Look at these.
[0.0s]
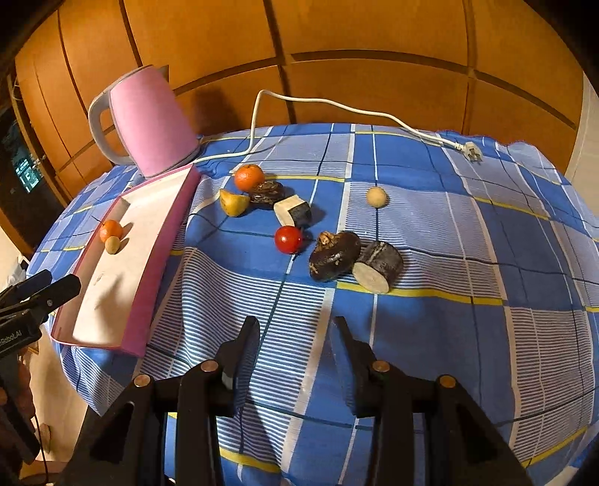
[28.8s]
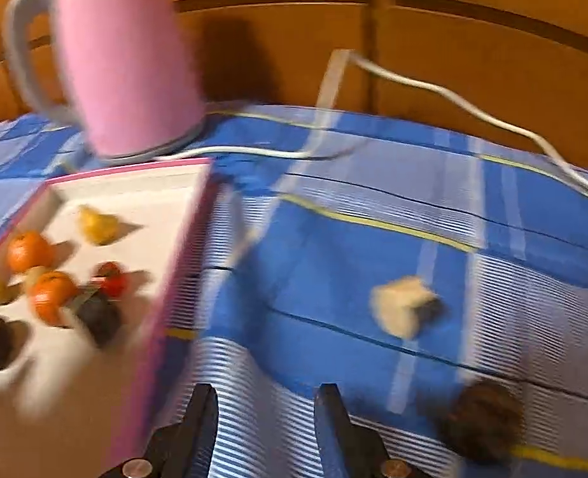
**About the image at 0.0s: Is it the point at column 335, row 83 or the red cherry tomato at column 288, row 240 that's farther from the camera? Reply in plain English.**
The point at column 335, row 83 is more distant.

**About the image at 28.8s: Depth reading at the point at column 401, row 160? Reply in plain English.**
Close to 38.9cm.

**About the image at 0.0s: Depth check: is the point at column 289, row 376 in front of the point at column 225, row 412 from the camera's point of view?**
no

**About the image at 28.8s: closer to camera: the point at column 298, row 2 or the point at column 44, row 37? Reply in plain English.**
The point at column 298, row 2 is closer to the camera.

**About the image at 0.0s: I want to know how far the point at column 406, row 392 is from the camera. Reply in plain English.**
Somewhere near 6.2cm.

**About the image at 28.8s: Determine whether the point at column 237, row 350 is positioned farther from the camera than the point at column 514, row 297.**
no

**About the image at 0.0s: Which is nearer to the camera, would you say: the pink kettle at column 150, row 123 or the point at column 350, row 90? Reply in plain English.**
The pink kettle at column 150, row 123 is nearer.

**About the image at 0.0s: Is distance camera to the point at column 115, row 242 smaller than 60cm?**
yes

